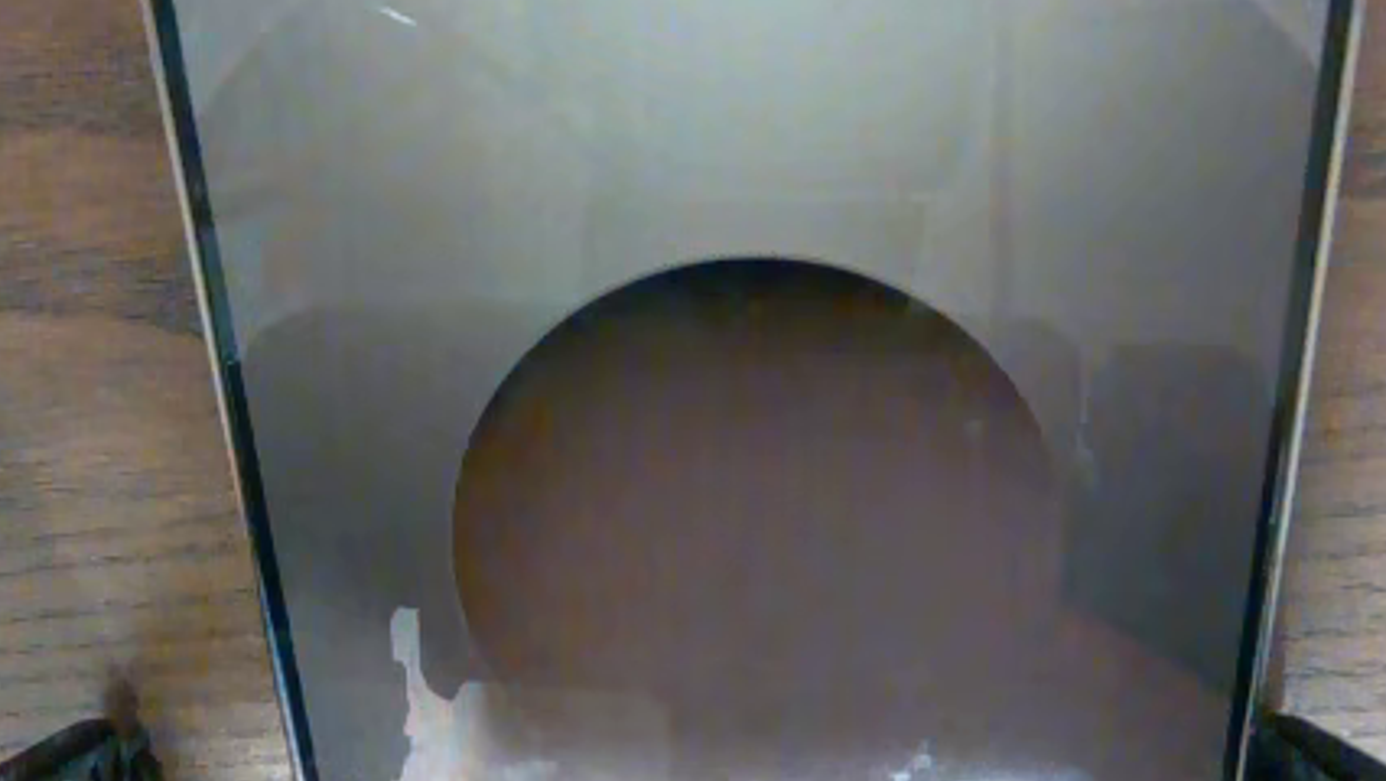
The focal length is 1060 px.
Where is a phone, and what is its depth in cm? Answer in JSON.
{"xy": [759, 154], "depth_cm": 6.8}
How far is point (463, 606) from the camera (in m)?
0.081
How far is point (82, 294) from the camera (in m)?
0.082
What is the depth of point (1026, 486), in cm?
7.7
